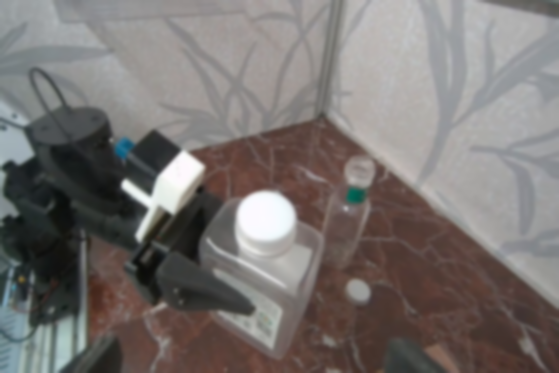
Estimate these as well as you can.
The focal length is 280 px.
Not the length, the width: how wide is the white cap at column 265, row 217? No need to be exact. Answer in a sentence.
The width across the white cap at column 265, row 217 works out to 39 millimeters.

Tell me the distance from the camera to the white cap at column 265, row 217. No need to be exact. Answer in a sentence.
Judging by eye, the white cap at column 265, row 217 is 177 millimeters from the camera.

